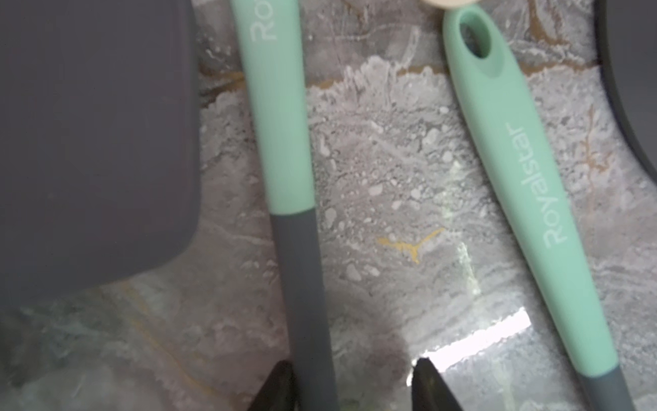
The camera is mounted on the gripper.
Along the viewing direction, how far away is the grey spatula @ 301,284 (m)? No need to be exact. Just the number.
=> 0.09
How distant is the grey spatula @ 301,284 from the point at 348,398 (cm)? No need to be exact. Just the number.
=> 4
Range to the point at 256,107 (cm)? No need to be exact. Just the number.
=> 9
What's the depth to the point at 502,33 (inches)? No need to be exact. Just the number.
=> 4
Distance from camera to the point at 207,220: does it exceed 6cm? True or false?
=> True.
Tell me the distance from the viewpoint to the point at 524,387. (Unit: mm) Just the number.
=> 107
